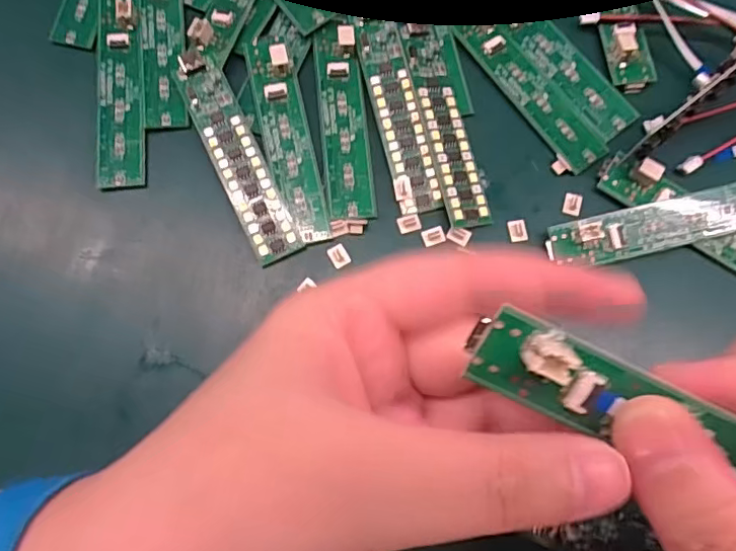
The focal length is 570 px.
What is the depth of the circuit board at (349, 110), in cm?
21.6
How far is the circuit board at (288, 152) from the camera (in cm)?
21.0
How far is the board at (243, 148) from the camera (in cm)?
20.9
